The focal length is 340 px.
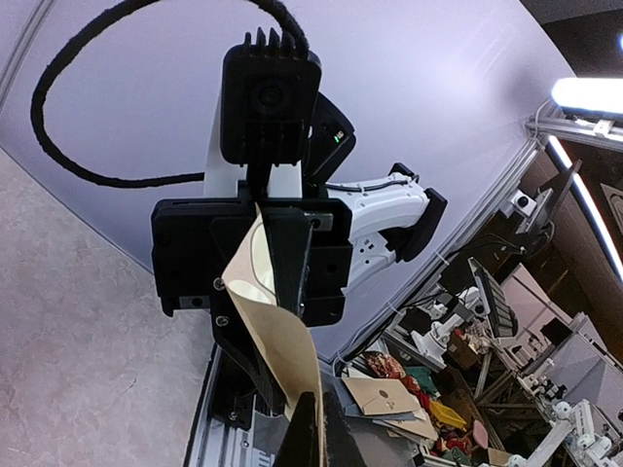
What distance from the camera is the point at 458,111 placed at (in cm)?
61.1

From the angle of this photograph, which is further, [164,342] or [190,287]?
[164,342]

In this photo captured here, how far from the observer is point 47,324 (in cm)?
34.5

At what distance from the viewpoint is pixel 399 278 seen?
28.54 inches

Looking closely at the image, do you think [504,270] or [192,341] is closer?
[192,341]

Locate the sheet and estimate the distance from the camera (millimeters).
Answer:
[281,341], 97 millimeters

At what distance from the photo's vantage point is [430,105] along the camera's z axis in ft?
1.989

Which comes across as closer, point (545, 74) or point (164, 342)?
point (164, 342)

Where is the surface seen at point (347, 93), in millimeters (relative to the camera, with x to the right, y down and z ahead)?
(63, -256, 592)

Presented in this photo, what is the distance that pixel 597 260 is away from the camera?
121.35 inches

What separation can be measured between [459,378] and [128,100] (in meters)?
3.689

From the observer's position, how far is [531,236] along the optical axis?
1.946 feet

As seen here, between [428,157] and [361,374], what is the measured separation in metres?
0.549

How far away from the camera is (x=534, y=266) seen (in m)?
3.894

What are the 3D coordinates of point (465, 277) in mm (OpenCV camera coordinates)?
(347, 99, 724)

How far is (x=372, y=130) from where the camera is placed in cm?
61.7

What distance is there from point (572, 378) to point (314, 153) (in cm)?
402.8

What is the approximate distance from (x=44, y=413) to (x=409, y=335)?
1293 millimetres
